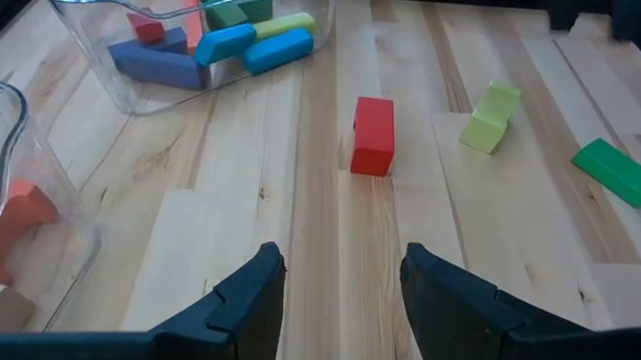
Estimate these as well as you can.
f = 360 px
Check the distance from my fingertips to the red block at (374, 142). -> about 17.7 cm
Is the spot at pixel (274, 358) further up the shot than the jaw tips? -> no
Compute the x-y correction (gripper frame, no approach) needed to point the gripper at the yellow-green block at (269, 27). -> 5.1 cm left, then 9.9 cm up
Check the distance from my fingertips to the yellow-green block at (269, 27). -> about 32.7 cm
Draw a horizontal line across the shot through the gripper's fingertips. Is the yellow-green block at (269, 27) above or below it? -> above
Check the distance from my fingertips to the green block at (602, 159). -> about 30.1 cm
